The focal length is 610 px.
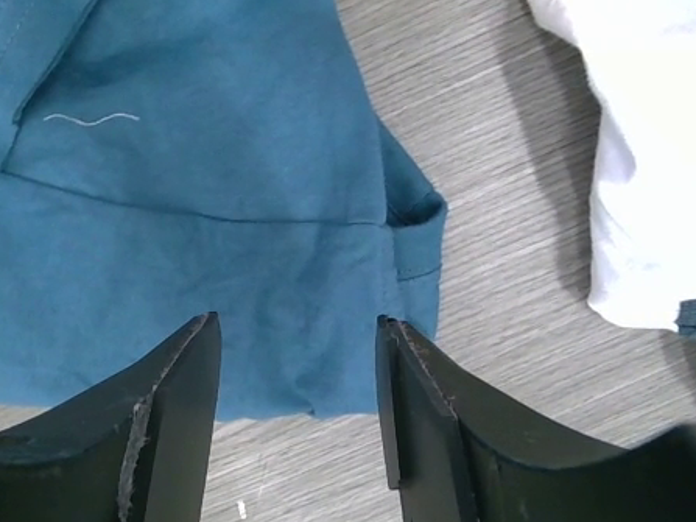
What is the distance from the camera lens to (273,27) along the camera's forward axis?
0.200m

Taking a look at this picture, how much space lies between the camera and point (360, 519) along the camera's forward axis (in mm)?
255

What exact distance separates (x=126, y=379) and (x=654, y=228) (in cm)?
16.2

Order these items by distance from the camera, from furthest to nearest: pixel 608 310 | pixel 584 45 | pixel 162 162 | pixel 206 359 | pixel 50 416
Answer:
pixel 608 310, pixel 162 162, pixel 584 45, pixel 206 359, pixel 50 416

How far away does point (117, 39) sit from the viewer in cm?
19.4

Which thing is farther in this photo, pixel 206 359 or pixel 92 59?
pixel 92 59

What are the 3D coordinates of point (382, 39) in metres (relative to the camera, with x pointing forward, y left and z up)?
(0.217, -0.012, 0.078)

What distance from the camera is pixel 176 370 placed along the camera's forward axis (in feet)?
0.339

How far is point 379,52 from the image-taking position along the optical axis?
218mm

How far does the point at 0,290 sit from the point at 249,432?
0.354 ft

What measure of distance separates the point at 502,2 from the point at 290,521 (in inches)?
8.56

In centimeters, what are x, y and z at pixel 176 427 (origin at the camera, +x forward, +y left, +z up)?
(9.9, 2.8, -2.8)

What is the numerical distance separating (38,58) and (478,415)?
0.167 metres

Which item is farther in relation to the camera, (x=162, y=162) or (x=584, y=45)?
(x=162, y=162)

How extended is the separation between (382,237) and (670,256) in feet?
0.298

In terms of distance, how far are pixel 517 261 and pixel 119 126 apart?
15.4 centimetres

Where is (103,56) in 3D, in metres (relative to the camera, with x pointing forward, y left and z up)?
(0.195, 0.080, 0.067)

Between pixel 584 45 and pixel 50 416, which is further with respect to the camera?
pixel 584 45

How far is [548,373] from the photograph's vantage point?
0.816 feet

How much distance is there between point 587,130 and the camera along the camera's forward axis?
0.230 m

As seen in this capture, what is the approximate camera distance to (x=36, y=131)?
0.200 meters

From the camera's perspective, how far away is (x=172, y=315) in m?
0.217

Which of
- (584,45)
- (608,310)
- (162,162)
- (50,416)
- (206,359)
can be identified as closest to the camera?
(50,416)
